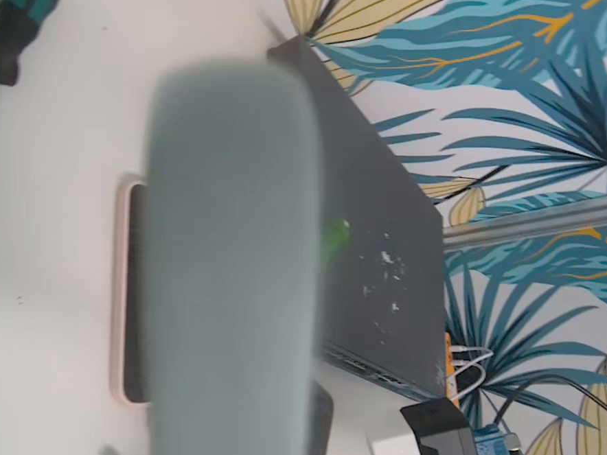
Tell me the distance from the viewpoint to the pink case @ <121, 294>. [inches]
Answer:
About 11.8 inches.
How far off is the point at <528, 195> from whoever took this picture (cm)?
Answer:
About 88.6 centimetres.
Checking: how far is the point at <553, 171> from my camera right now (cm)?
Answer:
About 82.4 centimetres.
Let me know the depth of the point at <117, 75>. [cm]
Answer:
About 33.6 centimetres.
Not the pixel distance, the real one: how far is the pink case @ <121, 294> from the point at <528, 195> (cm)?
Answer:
About 77.0 centimetres.
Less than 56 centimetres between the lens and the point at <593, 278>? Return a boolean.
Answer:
False
